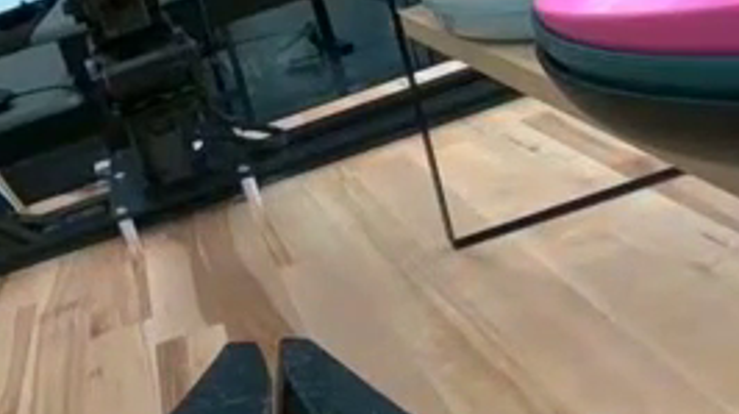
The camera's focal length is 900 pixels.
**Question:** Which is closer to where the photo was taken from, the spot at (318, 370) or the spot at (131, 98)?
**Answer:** The spot at (318, 370)

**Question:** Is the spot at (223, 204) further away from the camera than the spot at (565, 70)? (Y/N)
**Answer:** Y

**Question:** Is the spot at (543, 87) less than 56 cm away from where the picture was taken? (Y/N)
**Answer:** Y

